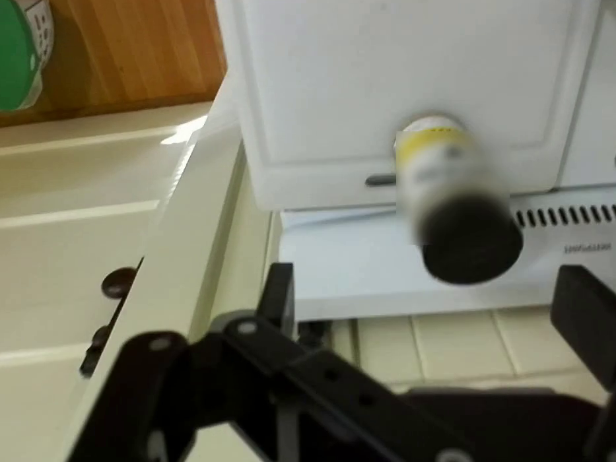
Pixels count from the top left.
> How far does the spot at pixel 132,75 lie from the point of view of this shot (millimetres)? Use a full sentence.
From where the picture was taken, the spot at pixel 132,75 is about 1737mm away.
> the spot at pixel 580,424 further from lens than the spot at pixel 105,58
No
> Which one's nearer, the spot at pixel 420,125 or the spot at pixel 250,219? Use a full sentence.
Of the spot at pixel 420,125 and the spot at pixel 250,219, the camera is closer to the spot at pixel 420,125.
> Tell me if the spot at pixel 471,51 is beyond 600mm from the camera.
No
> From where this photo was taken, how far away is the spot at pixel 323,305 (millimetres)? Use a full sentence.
From the viewpoint of this photo, the spot at pixel 323,305 is 474mm away.
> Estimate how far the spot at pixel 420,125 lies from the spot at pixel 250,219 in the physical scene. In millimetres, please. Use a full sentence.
The distance separating the spot at pixel 250,219 and the spot at pixel 420,125 is roughly 375mm.
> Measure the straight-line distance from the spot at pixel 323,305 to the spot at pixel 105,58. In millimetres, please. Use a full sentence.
Measured point to point, the spot at pixel 323,305 and the spot at pixel 105,58 are 1564mm apart.
